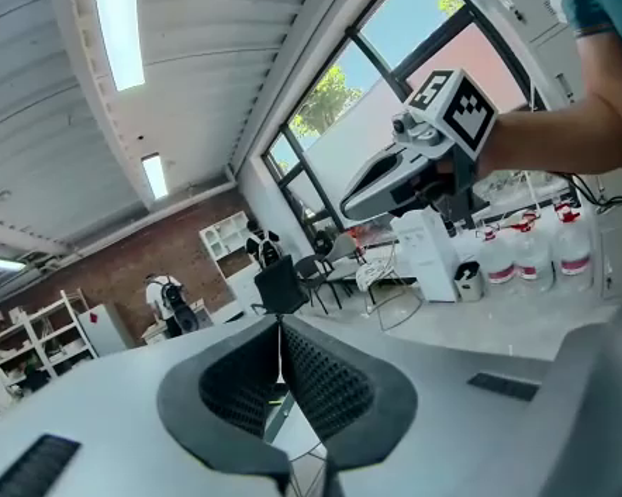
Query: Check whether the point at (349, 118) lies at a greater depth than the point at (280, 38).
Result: yep
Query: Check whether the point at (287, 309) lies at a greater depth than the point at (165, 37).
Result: yep
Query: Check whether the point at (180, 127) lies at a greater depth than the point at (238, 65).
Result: yep
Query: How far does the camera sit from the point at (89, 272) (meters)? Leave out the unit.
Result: 3.06
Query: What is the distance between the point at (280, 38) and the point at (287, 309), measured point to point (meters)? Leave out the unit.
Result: 3.12
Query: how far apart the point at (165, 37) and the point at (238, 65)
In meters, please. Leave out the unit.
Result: 0.97
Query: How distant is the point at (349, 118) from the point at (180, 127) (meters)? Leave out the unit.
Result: 2.26
